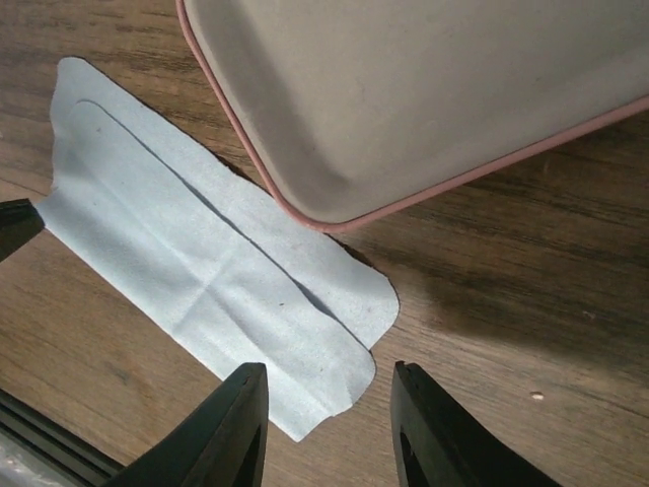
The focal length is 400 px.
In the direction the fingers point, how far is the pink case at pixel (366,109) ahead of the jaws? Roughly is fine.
2 cm
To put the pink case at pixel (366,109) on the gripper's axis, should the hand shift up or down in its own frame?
up
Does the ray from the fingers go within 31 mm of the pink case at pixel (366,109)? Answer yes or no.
no
